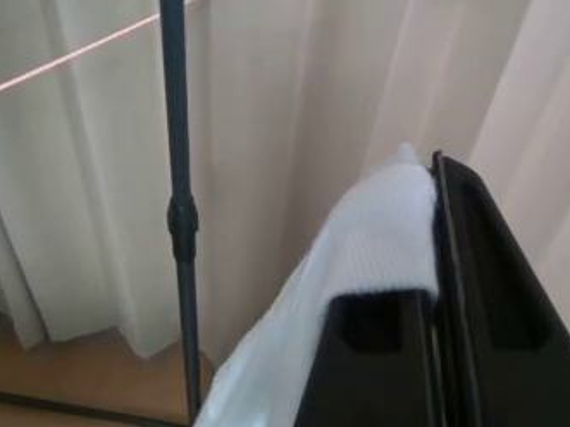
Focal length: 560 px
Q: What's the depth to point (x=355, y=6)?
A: 695 millimeters
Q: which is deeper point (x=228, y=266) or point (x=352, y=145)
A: point (x=228, y=266)
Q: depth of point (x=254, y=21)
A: 740 millimeters
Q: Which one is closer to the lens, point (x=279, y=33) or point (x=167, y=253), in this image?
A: point (x=279, y=33)
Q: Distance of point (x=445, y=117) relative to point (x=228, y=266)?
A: 508 millimeters
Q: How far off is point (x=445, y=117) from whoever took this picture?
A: 793 millimeters
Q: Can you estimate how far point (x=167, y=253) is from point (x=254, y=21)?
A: 591 millimeters
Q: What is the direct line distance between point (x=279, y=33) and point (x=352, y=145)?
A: 194 millimeters
